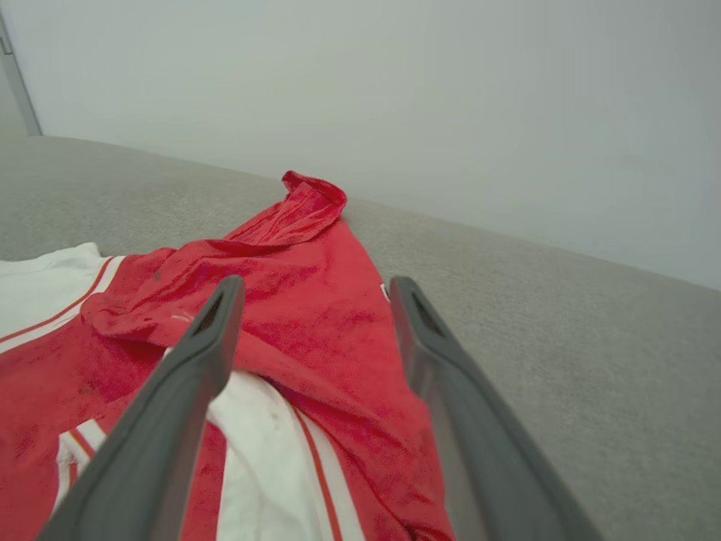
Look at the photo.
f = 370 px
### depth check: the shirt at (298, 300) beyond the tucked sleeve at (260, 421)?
yes

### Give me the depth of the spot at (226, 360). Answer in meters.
0.087 m

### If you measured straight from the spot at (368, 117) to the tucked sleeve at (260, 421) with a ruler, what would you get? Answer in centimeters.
52.1 cm

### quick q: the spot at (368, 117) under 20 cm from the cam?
no

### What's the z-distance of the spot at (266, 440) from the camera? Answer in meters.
0.164 m

